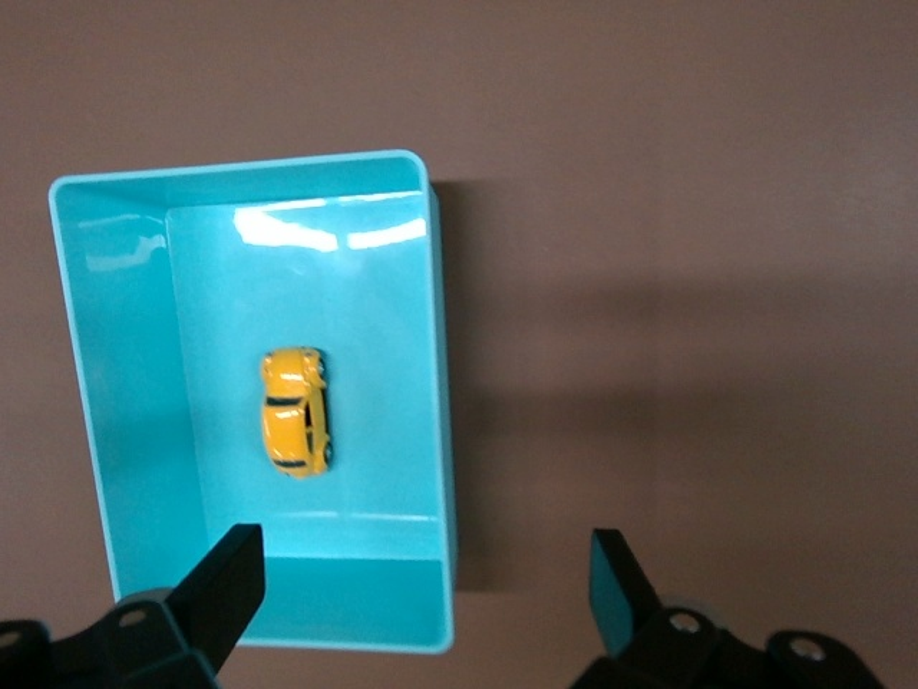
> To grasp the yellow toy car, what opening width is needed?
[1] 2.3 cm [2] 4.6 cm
[2]
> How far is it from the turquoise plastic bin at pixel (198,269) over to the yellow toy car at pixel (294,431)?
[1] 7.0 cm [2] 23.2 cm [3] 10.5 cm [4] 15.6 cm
[4]
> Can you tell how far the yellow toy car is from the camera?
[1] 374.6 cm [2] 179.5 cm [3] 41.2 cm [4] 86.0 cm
[3]
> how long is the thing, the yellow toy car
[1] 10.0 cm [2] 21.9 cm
[1]
